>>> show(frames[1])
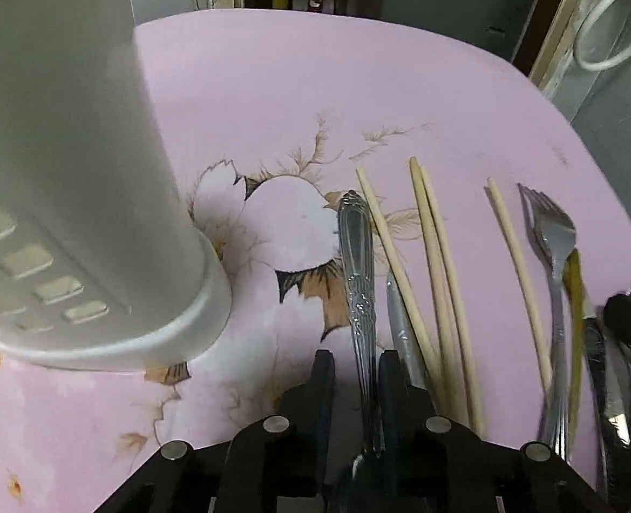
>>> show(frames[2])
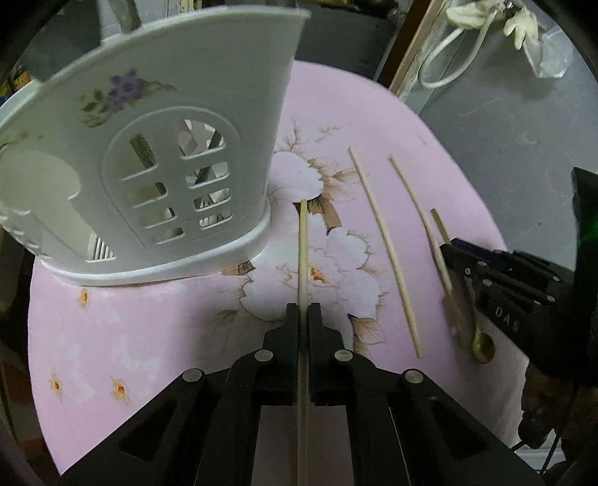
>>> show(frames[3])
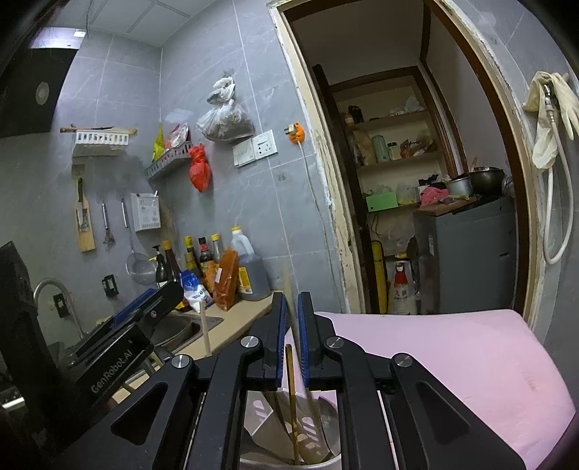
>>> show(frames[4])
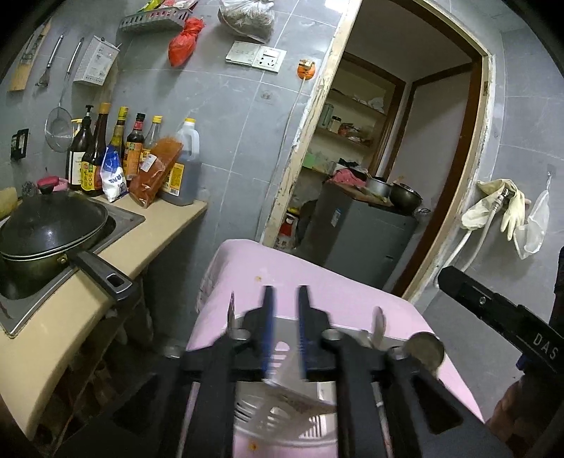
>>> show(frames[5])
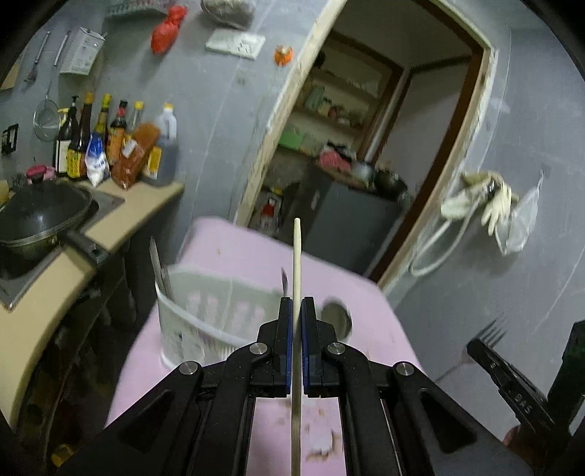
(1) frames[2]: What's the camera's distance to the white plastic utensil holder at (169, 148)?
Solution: About 0.053 m.
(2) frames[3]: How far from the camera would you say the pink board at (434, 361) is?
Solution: Roughly 0.237 m.
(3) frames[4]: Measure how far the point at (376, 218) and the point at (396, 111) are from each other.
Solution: 1.281 m
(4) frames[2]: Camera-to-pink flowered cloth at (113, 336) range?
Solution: Roughly 0.097 m.
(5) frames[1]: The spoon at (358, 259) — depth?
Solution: Depth: 0.138 m.
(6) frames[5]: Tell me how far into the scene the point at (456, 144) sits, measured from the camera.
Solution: Looks like 0.700 m.
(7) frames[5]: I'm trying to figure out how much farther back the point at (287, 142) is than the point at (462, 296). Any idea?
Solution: The point at (287, 142) is farther by 1.020 m.
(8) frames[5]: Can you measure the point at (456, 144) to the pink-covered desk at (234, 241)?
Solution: Estimated: 0.957 m.
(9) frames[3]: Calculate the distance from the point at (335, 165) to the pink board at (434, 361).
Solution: Around 0.599 m, point to point.
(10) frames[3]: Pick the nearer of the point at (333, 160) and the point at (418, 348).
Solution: The point at (418, 348).
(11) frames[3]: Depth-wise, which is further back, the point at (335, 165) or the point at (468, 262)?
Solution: The point at (468, 262), I'd say.
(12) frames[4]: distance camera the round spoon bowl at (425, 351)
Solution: 0.141 m.
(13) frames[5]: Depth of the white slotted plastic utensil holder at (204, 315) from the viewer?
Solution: Maybe 0.225 m.
